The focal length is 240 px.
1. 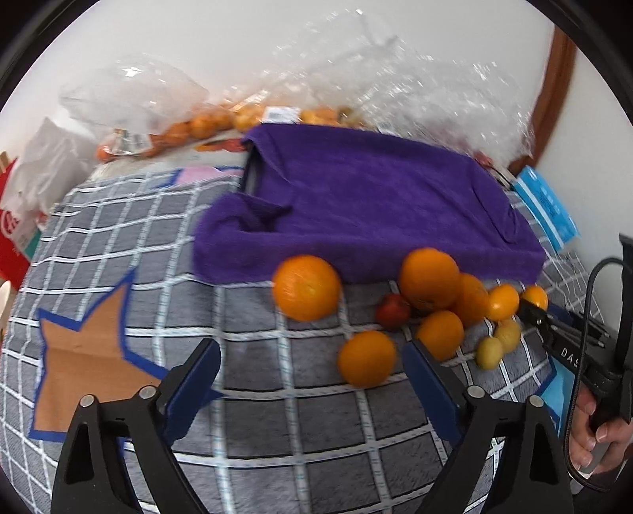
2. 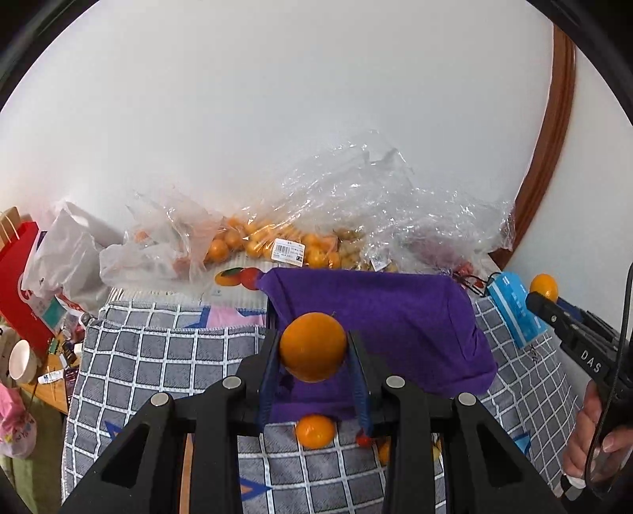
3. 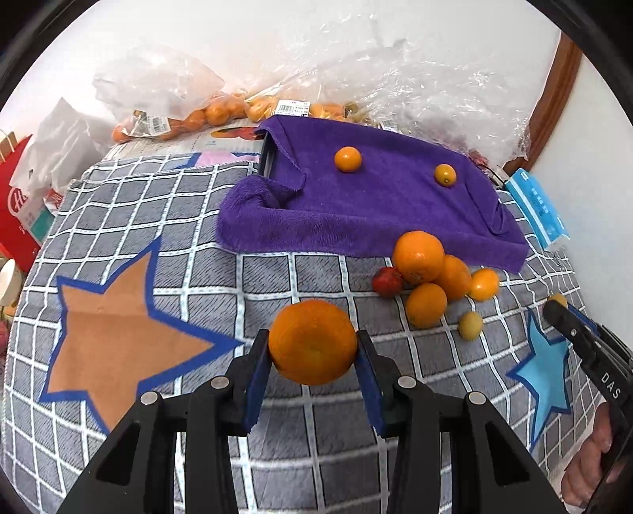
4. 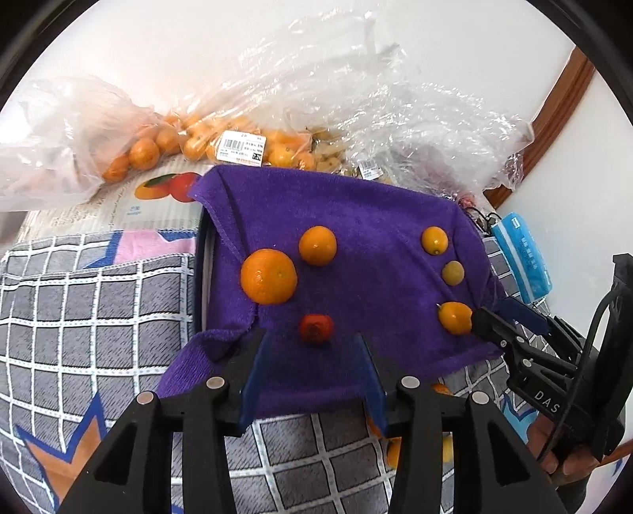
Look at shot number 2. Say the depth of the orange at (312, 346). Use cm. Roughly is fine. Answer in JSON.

{"answer_cm": 10}

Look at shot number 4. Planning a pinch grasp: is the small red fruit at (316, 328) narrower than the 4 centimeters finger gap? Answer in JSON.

{"answer": true}

